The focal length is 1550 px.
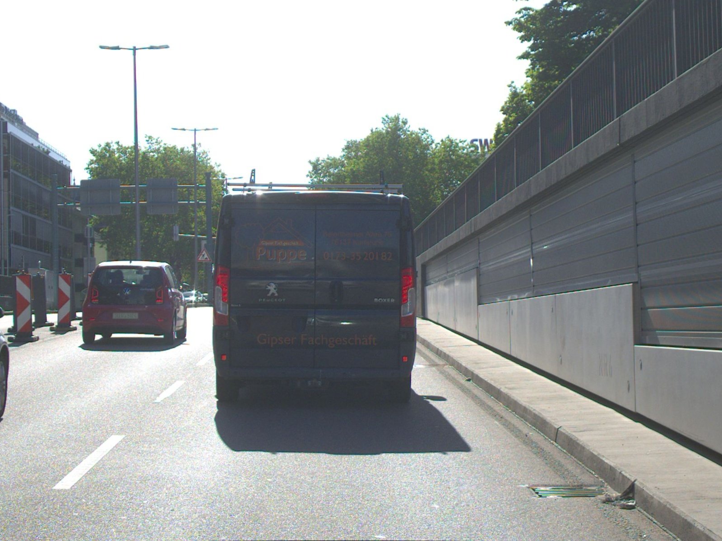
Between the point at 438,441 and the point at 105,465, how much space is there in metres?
2.95

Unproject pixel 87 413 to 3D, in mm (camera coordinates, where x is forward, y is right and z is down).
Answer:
(14788, -2626, 1360)

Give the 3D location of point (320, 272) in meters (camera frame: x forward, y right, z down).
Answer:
(14.80, -0.39, 0.02)

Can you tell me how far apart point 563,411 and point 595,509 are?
4393mm

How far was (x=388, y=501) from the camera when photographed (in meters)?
9.64

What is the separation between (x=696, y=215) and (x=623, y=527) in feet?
9.97

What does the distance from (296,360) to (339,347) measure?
43 centimetres

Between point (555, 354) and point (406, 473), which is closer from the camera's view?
point (406, 473)

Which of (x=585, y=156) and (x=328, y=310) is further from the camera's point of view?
(x=585, y=156)

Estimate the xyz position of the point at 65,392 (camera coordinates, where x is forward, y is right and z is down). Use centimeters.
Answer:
(1693, -324, 134)

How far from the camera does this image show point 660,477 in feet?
32.0

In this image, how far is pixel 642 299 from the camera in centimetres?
1250

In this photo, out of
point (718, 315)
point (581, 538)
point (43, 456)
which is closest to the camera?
point (581, 538)

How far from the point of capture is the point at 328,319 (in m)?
14.8

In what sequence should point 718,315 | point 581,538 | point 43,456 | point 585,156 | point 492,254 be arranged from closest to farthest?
1. point 581,538
2. point 718,315
3. point 43,456
4. point 585,156
5. point 492,254

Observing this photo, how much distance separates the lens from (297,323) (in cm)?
1464

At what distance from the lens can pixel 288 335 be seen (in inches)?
587

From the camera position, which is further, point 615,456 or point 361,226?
point 361,226

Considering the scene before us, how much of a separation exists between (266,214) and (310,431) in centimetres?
242

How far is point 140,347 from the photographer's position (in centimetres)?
2605

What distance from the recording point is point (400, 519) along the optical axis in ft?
29.2

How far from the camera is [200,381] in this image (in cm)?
1881

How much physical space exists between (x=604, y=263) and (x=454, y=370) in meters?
6.75
